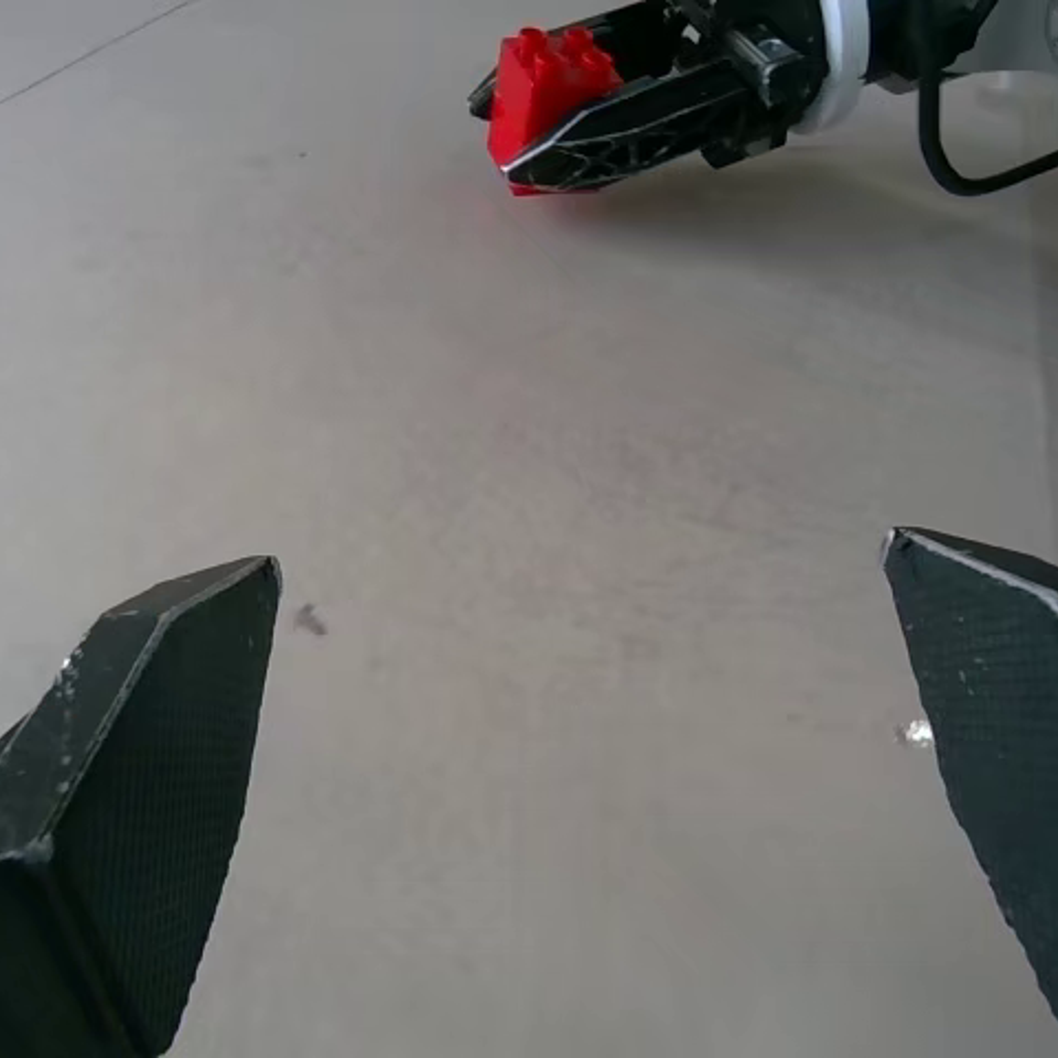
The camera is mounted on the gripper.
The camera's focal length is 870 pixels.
(1) Jaw opening for the red cube? [cm] Reply in plain English.
Solution: It measures about 3.9 centimetres.
(2) Distance of the red cube from the lens? [cm] Reply in plain English.
Solution: About 26.0 centimetres from the camera.
